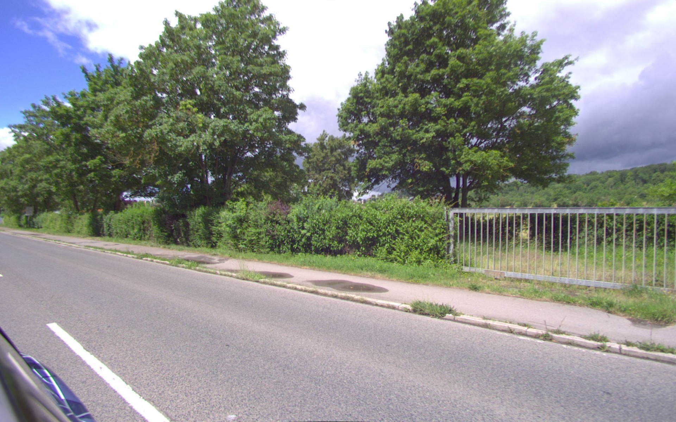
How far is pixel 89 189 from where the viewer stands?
37436mm

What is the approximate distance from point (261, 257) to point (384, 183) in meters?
10.5

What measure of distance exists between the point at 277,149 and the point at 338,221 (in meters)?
10.9

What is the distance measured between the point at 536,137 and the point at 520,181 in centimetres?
212

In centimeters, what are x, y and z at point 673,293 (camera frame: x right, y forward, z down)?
(639, 659, 153)

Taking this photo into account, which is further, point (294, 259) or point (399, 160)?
point (399, 160)

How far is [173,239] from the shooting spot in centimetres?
2066

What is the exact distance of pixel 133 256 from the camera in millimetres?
14565

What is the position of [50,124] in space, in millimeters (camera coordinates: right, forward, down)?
(-26916, 33501, -7946)

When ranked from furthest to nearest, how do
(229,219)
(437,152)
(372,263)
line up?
(437,152) > (229,219) > (372,263)

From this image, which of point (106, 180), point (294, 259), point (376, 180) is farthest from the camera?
point (106, 180)

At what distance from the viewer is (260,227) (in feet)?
48.9

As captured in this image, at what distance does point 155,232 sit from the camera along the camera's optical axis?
69.5ft

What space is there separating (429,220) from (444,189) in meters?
13.0

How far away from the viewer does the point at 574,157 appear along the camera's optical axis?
744 inches

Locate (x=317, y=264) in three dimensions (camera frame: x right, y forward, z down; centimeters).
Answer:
(-49, 1097, 167)

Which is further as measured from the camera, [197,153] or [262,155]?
[262,155]

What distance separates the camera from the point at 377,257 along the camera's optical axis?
36.2 ft

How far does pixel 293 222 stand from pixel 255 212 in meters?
2.68

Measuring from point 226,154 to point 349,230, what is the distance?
950 cm

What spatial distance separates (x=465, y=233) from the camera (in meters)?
9.50

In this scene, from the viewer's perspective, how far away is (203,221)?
57.6 ft

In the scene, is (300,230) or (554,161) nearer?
(300,230)
